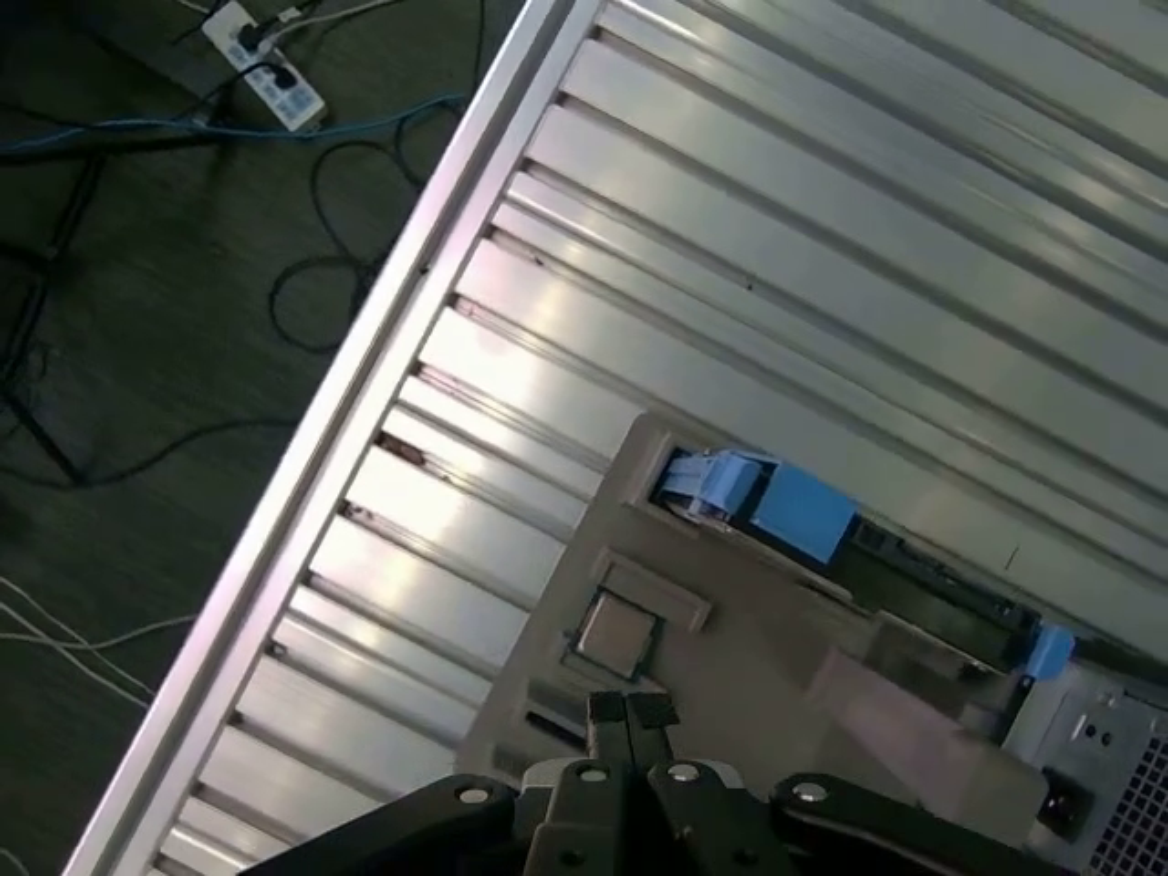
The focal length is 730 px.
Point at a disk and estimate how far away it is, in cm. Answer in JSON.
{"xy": [803, 513], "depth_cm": 21.3}
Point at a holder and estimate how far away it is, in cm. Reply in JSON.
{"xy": [730, 623], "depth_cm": 36.3}
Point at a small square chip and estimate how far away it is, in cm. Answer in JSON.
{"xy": [619, 630], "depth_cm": 35.4}
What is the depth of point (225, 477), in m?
1.20
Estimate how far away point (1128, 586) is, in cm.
37.7
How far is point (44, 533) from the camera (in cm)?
119.0
